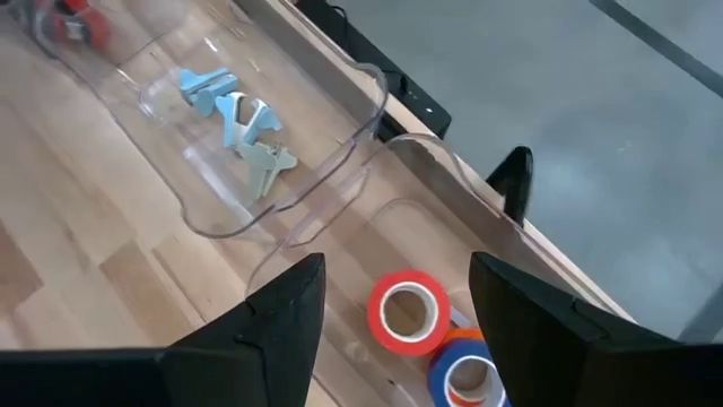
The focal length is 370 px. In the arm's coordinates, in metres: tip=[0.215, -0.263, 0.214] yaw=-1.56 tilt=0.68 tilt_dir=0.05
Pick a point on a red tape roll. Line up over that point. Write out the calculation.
Red tape roll: pixel (408, 308)
Spot straight below the gripper: (389, 301)
Error right in the image ≈ 0.017 m
Error up in the image ≈ -0.002 m
Image right, in the arm's axes = (cos(yaw), sin(yaw)) = (cos(-1.56), sin(-1.56)) = (0.011, -1.000)
Image up, in the arm's axes = (-sin(yaw), cos(yaw)) = (1.000, 0.011)
Move = error right * image right + error up * image up = 0.017 * (0.011, -1.000) + (-0.002) * (1.000, 0.011) = (-0.002, -0.017) m
Goal = tip + move = (0.215, -0.263) + (-0.002, -0.017) = (0.213, -0.280) m
Length of the move = sqrt((-0.002)^2 + (-0.017)^2) = 0.017 m
Lined up to begin with (within 0.02 m)? 0.017 < 0.02, so yes
